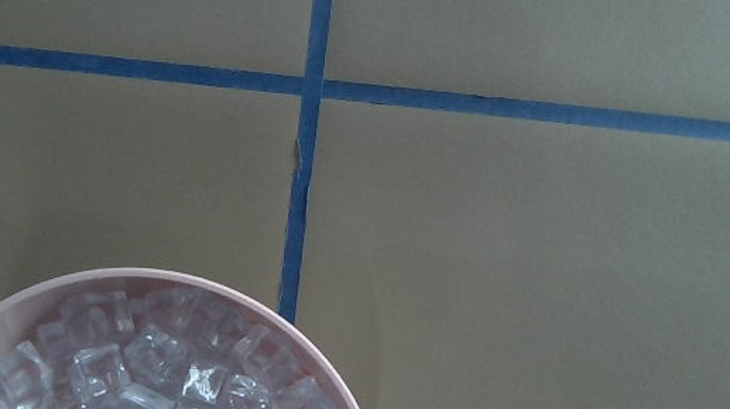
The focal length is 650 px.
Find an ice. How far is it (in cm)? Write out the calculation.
Location: (23, 380)
Opposite edges: (2, 354), (41, 406)
Span in pixels = sqrt((41 - 2)^2 + (406 - 354)^2) = 65 px
True span ≈ 2.9 cm
Depth = focal length * true span / span in pixels = 650 * 2.9 / 65 = 29.0 cm
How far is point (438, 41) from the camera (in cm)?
35.0
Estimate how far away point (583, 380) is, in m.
0.349
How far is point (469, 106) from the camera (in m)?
0.350
